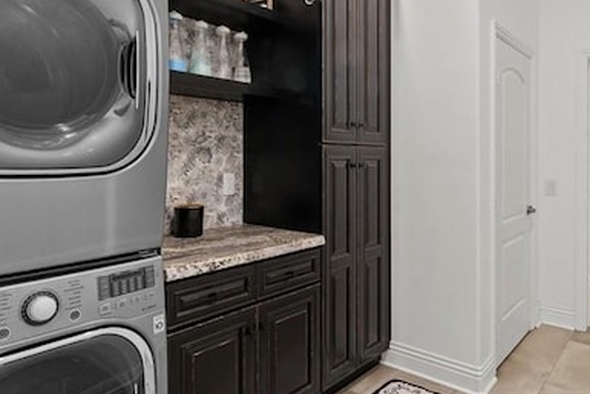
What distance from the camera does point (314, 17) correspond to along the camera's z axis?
2201 mm

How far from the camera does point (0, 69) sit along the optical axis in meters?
1.03

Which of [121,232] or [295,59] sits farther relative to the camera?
[295,59]

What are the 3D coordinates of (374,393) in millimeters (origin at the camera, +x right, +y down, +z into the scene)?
(453, 1082, 2462)

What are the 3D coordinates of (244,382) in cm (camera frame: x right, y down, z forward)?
(-20, 76, 187)

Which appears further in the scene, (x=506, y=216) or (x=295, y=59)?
(x=506, y=216)

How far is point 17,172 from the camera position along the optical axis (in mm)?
1073

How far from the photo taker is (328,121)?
7.35ft

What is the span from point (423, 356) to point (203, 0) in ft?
7.61

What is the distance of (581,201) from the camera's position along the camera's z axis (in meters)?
3.15

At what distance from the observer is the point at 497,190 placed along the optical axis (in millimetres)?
2501

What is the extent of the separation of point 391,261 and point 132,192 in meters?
1.88

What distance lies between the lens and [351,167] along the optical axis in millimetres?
2400

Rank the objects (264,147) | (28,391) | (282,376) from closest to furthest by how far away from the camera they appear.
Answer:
(28,391) < (282,376) < (264,147)

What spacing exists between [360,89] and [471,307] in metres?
1.39

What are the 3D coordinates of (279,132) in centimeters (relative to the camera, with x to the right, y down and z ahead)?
(-8, -36, 241)

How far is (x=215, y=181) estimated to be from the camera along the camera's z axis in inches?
97.8

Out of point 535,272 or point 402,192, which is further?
point 535,272

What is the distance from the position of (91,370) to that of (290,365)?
103 cm

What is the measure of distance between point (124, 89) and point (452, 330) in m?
2.18

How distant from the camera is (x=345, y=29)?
2.33m

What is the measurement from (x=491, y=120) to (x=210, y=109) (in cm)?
161

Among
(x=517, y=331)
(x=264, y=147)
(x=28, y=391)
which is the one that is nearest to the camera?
(x=28, y=391)
